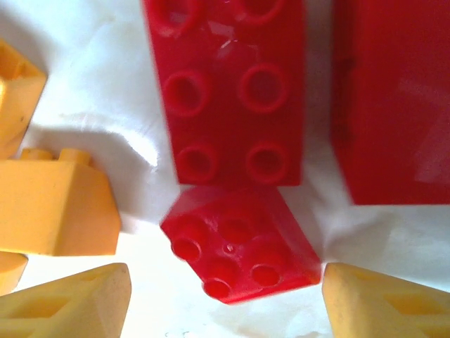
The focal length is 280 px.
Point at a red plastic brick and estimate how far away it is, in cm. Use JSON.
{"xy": [230, 56], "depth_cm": 5.5}
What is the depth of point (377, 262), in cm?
9.3
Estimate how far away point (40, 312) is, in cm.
7.1
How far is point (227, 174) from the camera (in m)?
0.07
